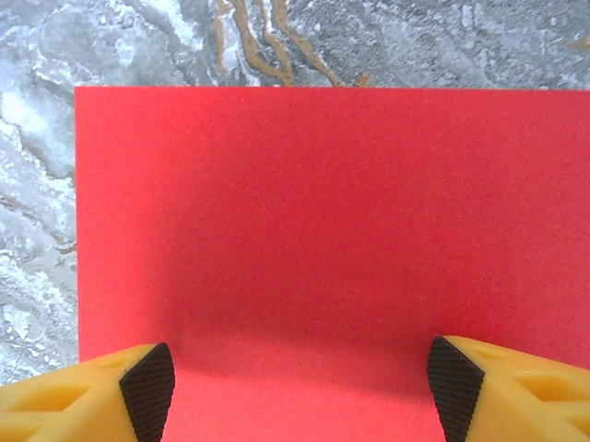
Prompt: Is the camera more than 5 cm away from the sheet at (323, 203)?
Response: yes

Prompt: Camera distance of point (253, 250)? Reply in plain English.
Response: It's about 9.7 cm away.

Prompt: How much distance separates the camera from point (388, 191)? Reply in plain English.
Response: I'd estimate 9.1 cm.

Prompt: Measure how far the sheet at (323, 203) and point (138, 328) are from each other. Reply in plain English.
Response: approx 6.4 cm

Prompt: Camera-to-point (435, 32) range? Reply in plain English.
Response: The depth is 8.8 cm.

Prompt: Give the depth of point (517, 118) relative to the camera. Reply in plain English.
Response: Point (517, 118) sits about 8.6 cm away.

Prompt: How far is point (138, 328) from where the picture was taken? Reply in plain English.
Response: Point (138, 328) sits about 10.3 cm away.

